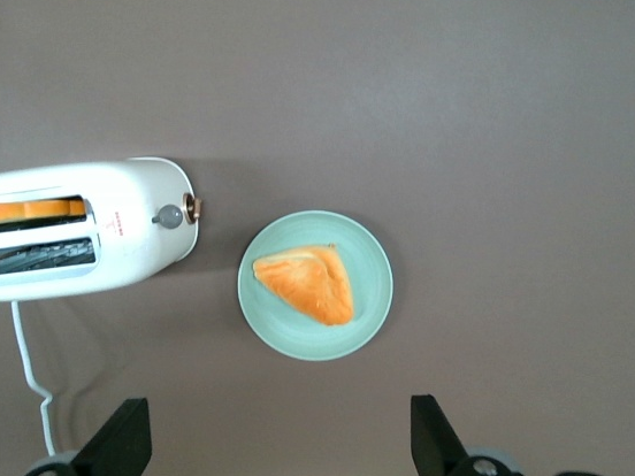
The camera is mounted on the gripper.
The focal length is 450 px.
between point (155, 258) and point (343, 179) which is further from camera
point (343, 179)
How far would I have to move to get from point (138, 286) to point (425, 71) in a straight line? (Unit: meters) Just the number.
0.466
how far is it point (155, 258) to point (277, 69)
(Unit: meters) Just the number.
0.275
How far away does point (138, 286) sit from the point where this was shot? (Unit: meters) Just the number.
0.599
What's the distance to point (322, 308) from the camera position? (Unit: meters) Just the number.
0.554
